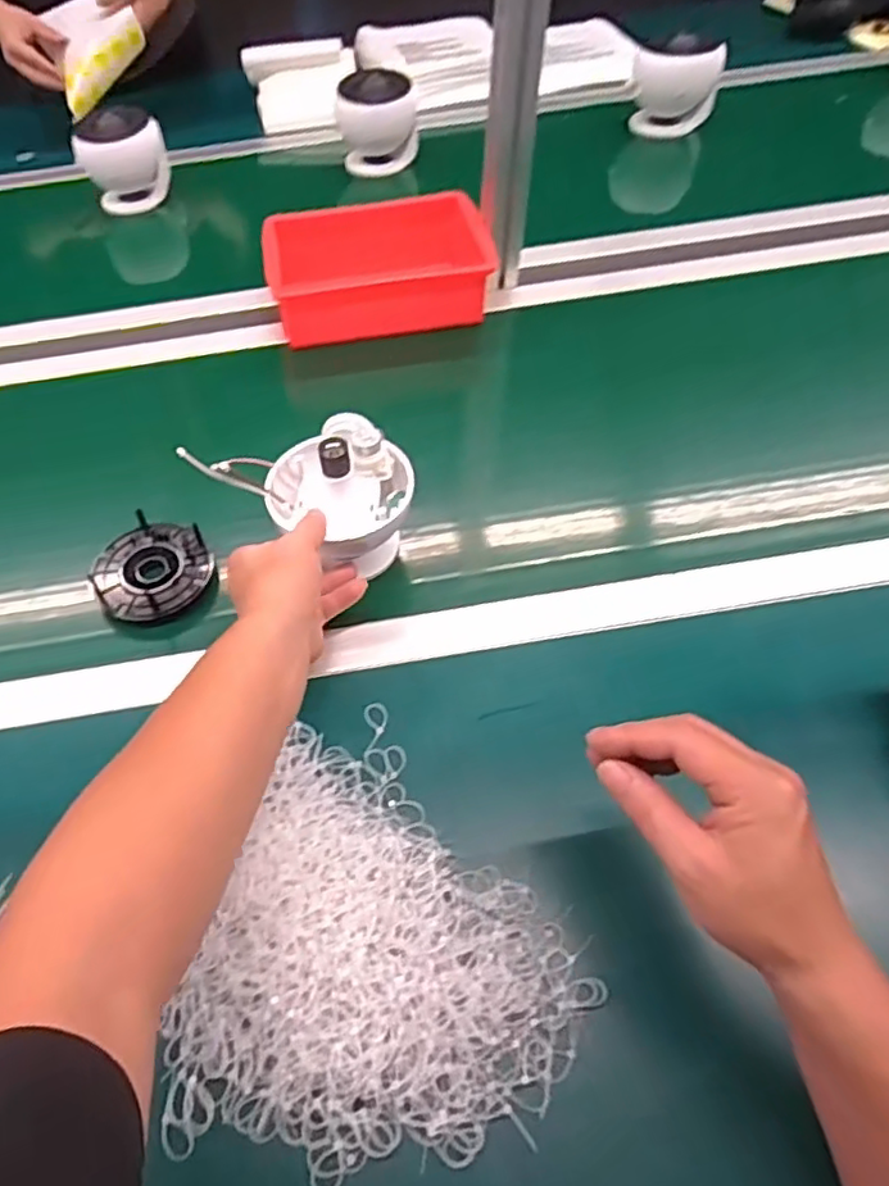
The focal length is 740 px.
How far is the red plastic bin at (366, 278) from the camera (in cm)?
83.8
